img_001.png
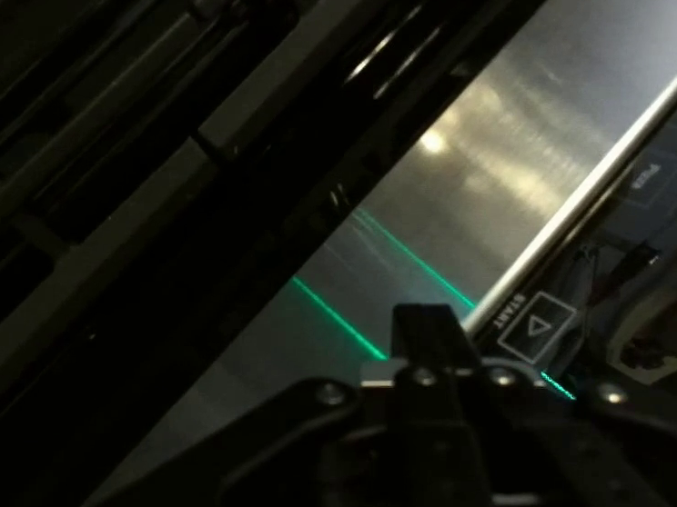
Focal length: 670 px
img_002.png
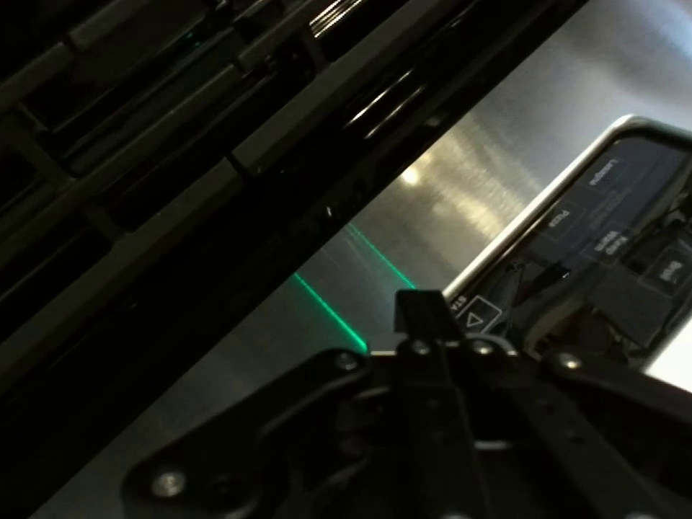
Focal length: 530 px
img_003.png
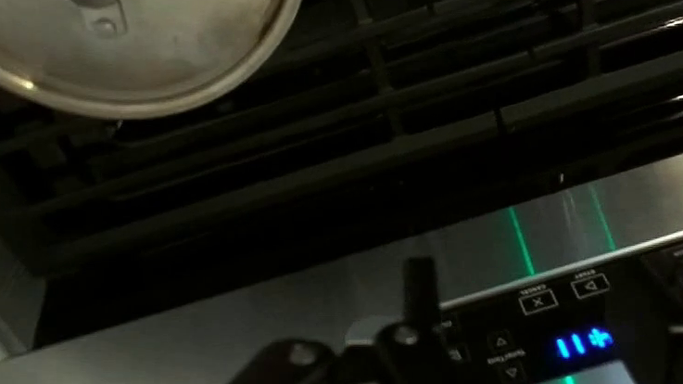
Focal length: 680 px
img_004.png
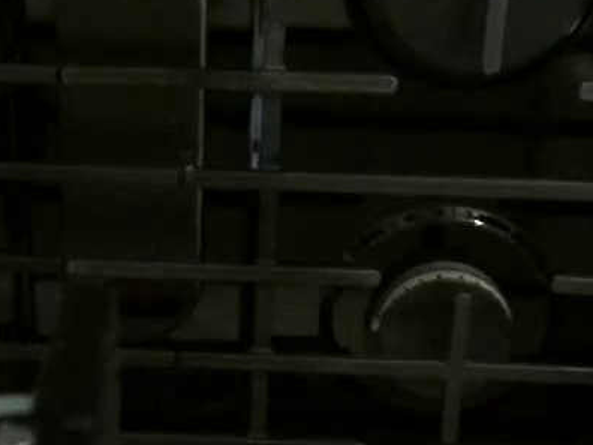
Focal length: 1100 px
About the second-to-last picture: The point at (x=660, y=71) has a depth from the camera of 470 millimeters.
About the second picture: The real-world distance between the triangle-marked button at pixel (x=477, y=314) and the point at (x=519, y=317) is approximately 15 millimeters.
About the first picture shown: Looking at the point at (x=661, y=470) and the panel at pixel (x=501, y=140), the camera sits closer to the point at (x=661, y=470).
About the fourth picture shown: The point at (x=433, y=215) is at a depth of 564 millimeters.
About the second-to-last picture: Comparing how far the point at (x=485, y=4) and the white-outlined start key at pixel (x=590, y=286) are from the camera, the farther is the point at (x=485, y=4).
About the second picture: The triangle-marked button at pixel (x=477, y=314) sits 200 millimeters from the camera.
